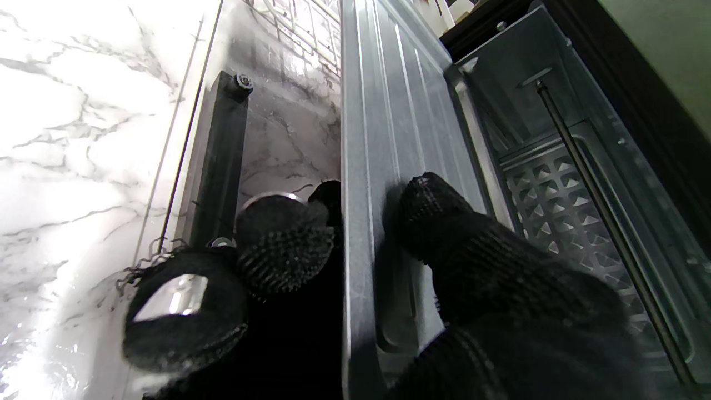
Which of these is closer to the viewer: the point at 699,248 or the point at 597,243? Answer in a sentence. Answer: Pretty sure it's the point at 699,248.
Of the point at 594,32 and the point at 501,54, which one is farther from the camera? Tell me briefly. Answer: The point at 501,54, I'd say.
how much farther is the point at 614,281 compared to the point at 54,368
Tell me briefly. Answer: Just about 15.9 cm.
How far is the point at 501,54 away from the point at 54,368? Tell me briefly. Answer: ~31.1 cm
